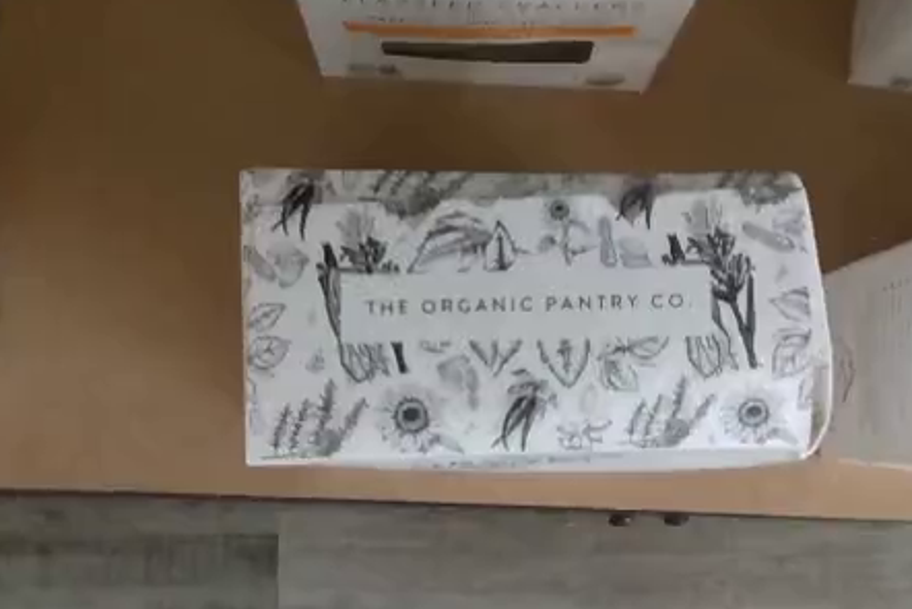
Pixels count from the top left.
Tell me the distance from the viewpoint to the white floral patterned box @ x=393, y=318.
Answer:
approx. 0.259 m
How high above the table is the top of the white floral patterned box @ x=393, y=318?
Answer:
approx. 0.193 m
